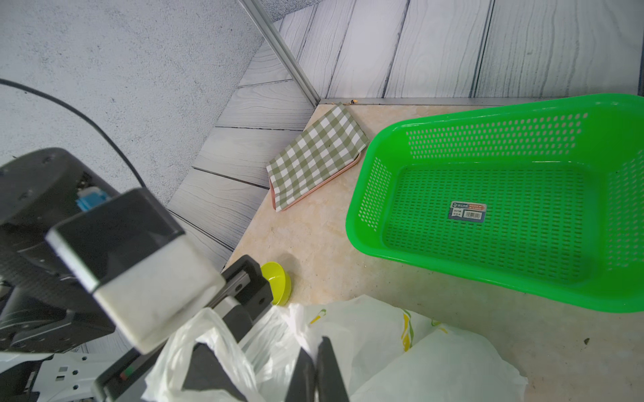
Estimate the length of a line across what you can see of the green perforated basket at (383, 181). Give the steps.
Actual size ~ 25.3 cm
Edge pixels: (495, 108), (495, 284)
Size in the image = 284 - 108 = 176 px
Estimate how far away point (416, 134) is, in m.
0.443
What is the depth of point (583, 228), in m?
0.313
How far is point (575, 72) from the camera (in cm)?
36.8
